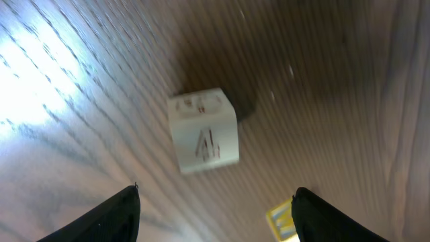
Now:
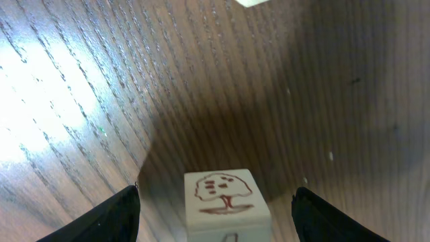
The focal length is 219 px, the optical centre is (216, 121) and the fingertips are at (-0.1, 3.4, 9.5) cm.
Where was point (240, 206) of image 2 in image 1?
[212, 110]
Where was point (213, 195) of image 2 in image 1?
[190, 108]
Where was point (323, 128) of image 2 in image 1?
[279, 45]
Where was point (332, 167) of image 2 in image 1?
[294, 82]
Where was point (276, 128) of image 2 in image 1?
[238, 49]
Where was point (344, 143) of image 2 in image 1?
[300, 58]
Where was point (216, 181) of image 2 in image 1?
[192, 98]
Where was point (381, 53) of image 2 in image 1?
out of view
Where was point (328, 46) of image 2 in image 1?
out of view
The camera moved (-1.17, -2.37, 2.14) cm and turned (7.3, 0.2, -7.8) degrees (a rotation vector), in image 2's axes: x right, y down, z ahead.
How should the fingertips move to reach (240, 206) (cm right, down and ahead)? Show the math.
Match in image 1: (212, 110)
Lens distortion: small
Corrected for the turn = (212, 110) rotated by (-7.3, -0.2, 7.8) degrees = (211, 137)
Parallax in y = 137 - 206 = -69 px
Pixels from centre = 137 - 121 = 16 px
Depth = (focal length × move down - pixels from centre × move ahead) / parallax = (219 × (-2.37) - 16 × 2.14) / (-69) = (-519.03 - 34.24) / (-69) = -553.27 / (-69) = 8.0 cm
Right of the camera = (x - centre x) × depth / focal length = (240 - 216) × 8.0 / 219 = 0.9 cm
Down from the camera = (y - centre y) × depth / focal length = (206 - 121) × 8.0 / 219 = 3.1 cm
Offset = (right, down, depth) - fingertips = (0.9, 3.1, 8.0) - (-0.1, 3.4, 9.5) = (1.0, -0.3, -1.5) cm
Between the fingers? yes
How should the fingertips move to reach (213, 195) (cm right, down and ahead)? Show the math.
Match in image 1: (190, 108)
Lens distortion: small
Corrected for the turn = (190, 108) rotated by (-7.3, -0.2, 7.8) degrees = (189, 132)
Parallax in y = 132 - 195 = -63 px
Pixels from centre = 132 - 121 = 11 px
Depth = (focal length × move down - pixels from centre × move ahead) / parallax = (219 × (-2.37) - 11 × 2.14) / (-63) = (-519.03 - 23.54) / (-63) = -542.57 / (-63) = 8.6 cm
Right of the camera = (x - centre x) × depth / focal length = (213 - 216) × 8.6 / 219 = -0.1 cm
Down from the camera = (y - centre y) × depth / focal length = (195 - 121) × 8.6 / 219 = 2.9 cm
Offset = (right, down, depth) - fingertips = (-0.1, 2.9, 8.6) - (-0.1, 3.4, 9.5) = (0.0, -0.5, -0.9) cm
Between the fingers? yes
